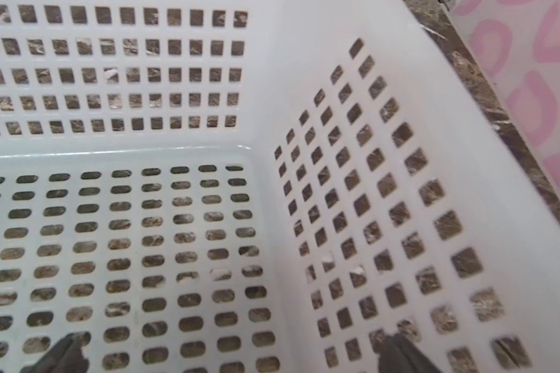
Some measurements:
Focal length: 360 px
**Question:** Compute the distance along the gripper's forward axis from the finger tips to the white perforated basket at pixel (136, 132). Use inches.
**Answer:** 4.9

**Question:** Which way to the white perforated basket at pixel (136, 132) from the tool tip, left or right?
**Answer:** left

